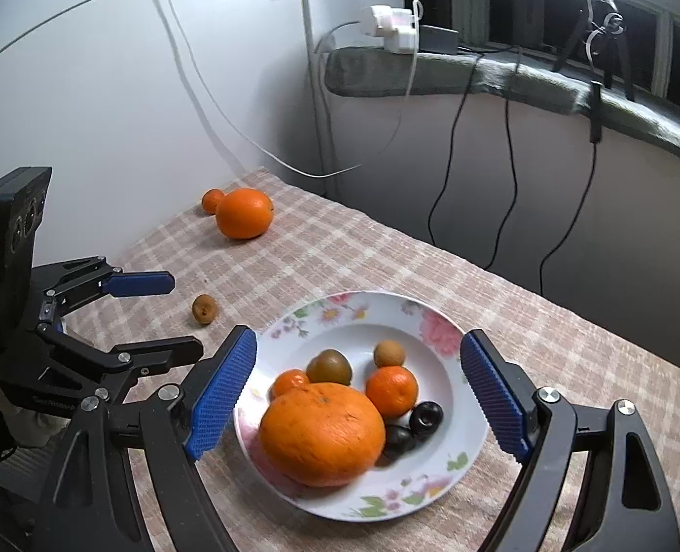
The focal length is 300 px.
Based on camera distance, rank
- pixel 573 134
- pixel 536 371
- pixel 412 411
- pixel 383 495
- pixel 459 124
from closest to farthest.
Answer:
pixel 383 495, pixel 412 411, pixel 536 371, pixel 573 134, pixel 459 124

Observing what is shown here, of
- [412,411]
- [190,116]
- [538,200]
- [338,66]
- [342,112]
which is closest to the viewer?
[412,411]

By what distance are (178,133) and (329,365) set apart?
0.41 m

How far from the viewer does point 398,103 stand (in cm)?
39.8

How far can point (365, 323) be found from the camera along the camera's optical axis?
24.8 centimetres

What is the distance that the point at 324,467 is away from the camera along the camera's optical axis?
135 millimetres

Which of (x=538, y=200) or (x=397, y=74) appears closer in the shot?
(x=538, y=200)

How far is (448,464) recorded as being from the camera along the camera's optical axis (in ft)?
0.50

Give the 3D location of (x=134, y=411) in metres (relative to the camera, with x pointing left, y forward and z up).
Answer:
(0.060, 0.067, -0.041)

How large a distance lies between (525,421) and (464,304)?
0.22 metres

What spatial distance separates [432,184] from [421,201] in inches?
1.71

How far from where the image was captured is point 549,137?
0.26m

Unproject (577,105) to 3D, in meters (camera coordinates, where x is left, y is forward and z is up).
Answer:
(-0.257, 0.212, 0.180)

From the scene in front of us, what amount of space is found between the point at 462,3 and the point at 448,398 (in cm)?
118.0

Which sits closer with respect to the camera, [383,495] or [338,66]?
[383,495]

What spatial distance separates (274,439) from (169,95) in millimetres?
458

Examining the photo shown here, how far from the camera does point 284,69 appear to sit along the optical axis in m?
0.45

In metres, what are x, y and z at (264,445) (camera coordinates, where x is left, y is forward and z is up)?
(0.044, 0.150, -0.097)

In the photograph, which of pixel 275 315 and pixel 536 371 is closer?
pixel 536 371

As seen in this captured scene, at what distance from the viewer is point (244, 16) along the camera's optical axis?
13.26 inches

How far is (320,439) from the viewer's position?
0.461ft

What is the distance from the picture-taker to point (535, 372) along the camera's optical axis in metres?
0.21

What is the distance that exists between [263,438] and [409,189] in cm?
44.1
